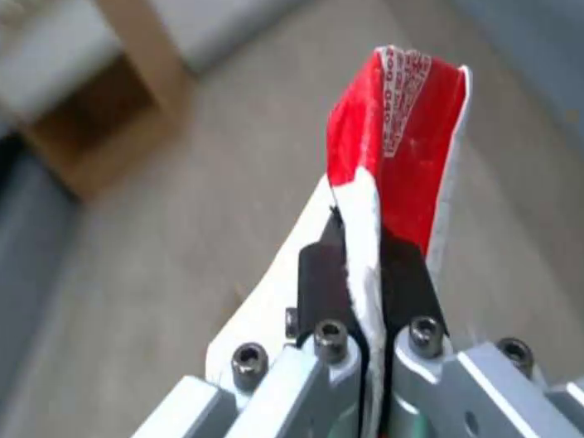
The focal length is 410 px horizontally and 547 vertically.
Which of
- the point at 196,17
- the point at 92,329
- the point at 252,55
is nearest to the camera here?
the point at 92,329

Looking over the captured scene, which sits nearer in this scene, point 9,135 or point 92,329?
point 92,329

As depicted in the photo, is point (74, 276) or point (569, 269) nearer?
point (569, 269)

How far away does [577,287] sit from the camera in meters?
0.43

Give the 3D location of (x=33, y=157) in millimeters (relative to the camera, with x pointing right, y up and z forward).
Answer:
(-797, 141, 1294)

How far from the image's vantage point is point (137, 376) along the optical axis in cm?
71.4

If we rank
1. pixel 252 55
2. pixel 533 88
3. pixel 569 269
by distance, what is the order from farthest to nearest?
1. pixel 252 55
2. pixel 533 88
3. pixel 569 269

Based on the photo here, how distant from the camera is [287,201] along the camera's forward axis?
2.463 ft

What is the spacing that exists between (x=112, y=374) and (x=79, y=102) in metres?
0.83

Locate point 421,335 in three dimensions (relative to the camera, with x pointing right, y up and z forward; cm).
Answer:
(2.9, -2.0, 8.8)

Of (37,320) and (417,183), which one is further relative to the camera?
(37,320)

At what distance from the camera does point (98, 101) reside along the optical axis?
52.33 inches

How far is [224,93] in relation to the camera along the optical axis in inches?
43.30

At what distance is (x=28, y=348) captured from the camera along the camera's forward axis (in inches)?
37.18

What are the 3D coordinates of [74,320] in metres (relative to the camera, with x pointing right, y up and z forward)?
(-0.476, -0.169, 0.903)

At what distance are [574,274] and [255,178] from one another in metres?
0.57

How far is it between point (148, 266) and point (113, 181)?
37.5cm

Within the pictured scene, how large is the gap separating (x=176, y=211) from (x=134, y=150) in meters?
0.36

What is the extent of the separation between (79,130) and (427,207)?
4.667 feet

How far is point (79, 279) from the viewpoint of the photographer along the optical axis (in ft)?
3.21

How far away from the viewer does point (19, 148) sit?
4.215 ft

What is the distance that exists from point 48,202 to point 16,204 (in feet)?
0.31

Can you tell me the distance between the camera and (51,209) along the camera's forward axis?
1.26 meters
